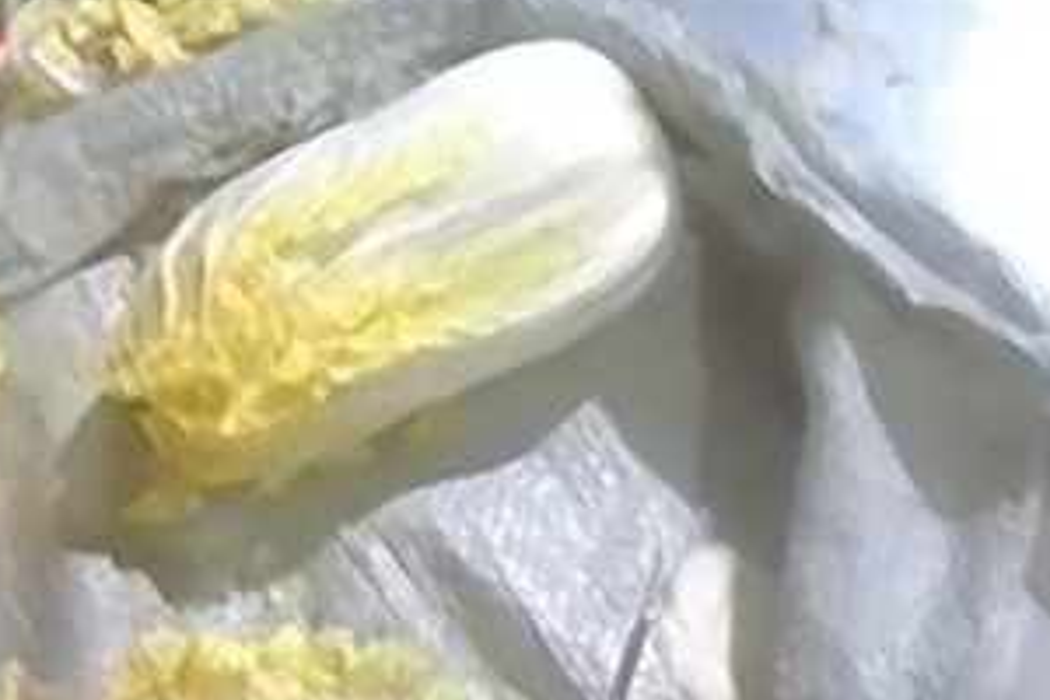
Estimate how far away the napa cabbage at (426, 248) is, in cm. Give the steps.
Opposite edges: (114, 402), (660, 129)
Physical span: about 15.8 cm
Span in the image = sqrt((660 - 114)^2 + (402 - 129)^2) = 610 px
Focal length: about 2040 px
Depth = focal length * physical span / span in the image = 2040 * 15.8 / 610 = 52.8 cm
